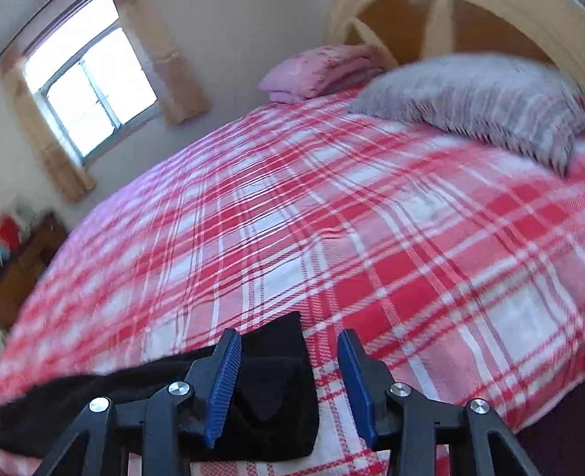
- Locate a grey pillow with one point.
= (487,100)
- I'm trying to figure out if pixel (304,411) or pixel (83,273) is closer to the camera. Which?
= pixel (304,411)
